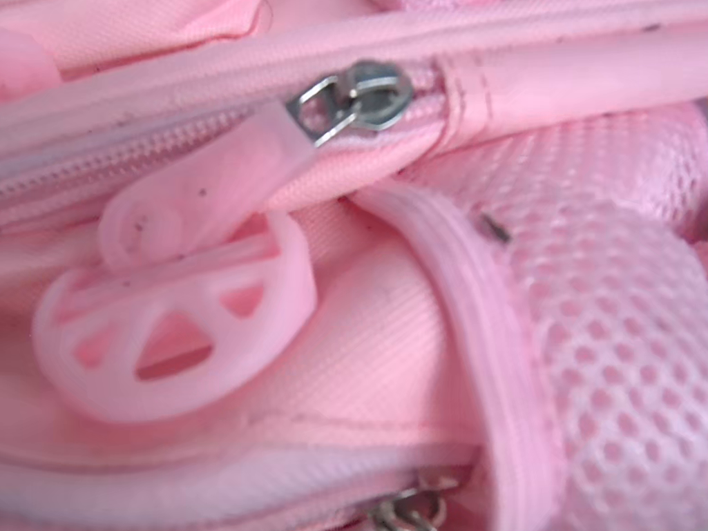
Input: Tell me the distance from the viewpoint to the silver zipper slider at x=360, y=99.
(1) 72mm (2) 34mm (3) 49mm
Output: 1
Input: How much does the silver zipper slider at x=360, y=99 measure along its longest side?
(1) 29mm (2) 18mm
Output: 2
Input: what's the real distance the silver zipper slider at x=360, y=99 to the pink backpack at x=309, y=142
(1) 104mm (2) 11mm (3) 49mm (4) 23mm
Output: 2
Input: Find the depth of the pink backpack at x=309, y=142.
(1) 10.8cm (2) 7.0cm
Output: 2
